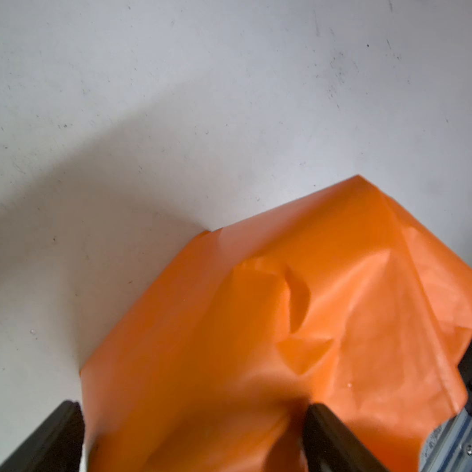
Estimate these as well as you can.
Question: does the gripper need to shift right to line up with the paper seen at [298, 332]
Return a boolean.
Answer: True

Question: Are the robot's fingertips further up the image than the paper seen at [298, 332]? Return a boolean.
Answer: False

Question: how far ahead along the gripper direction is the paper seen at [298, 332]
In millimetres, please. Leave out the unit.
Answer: 8

